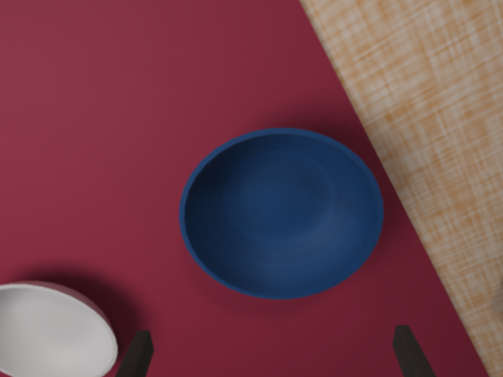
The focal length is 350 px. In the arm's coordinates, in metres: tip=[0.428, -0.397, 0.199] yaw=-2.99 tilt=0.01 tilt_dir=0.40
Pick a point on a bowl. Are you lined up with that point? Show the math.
Bowl: at (280, 213)
Where the gripper would land: (271, 192)
Offset right in the image ≈ 0.006 m
Offset up in the image ≈ -0.016 m
Image right, in the arm's axes = (cos(yaw), sin(yaw)) = (cos(-2.99), sin(-2.99)) = (-0.989, -0.151)
Image up, in the arm's axes = (-sin(yaw), cos(yaw)) = (0.151, -0.989)
Move = offset right × image right + offset up × image up = 0.006 × (-0.989, -0.151) + (-0.016) × (0.151, -0.989) = (-0.008, 0.015) m
New position = tip + move = (0.428, -0.397) + (-0.008, 0.015) = (0.420, -0.382) m
Distance to move = √((-0.008)² + 0.015²) = 0.017 m
Lined up (within 0.02 m)? 0.017 < 0.02, so yes
